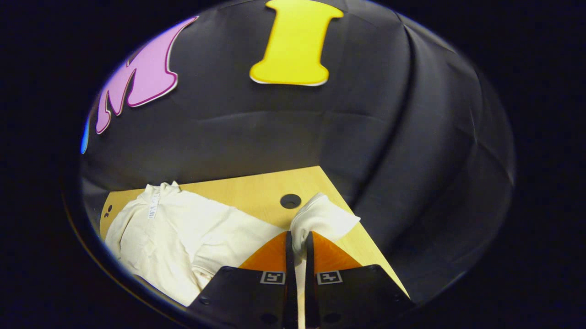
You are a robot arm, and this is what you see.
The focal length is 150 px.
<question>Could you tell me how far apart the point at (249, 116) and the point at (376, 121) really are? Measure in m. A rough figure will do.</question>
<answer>0.38 m</answer>
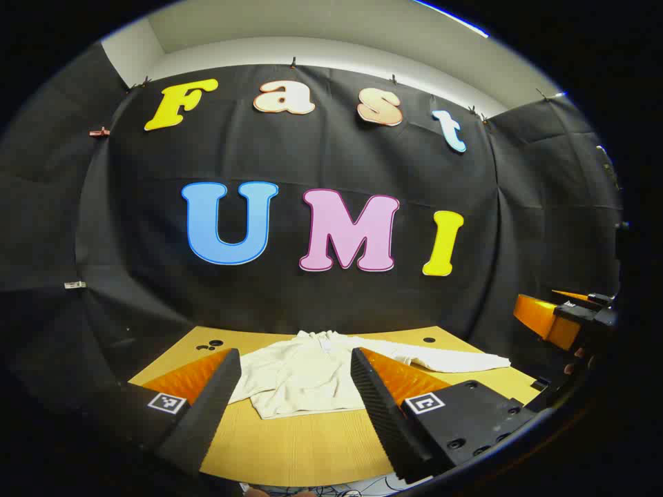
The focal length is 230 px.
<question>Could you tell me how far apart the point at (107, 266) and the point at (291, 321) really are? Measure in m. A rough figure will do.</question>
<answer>0.79 m</answer>
